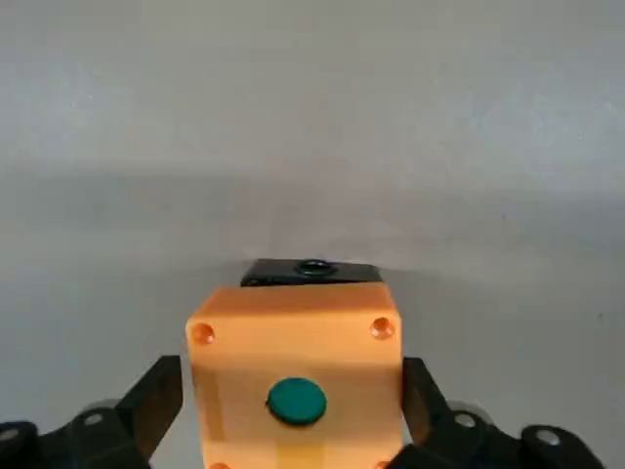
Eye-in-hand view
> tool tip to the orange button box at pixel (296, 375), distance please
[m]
0.024 m.
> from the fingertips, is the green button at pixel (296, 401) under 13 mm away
No.
